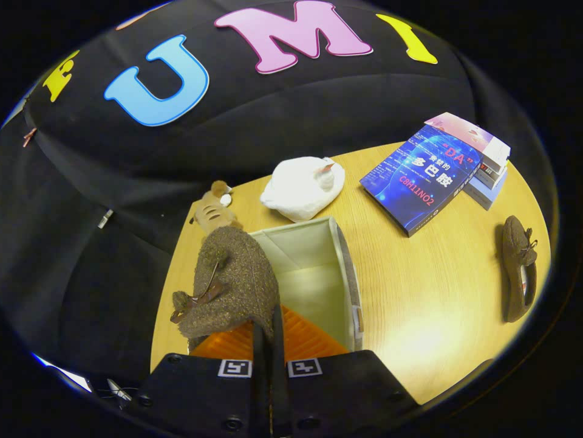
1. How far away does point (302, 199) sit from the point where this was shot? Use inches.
14.8in
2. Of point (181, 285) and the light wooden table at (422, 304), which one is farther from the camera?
Point (181, 285)
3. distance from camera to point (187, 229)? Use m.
0.686m
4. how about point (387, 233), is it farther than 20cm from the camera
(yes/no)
Yes
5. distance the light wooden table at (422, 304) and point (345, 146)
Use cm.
58.1cm
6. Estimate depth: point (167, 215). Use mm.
851mm
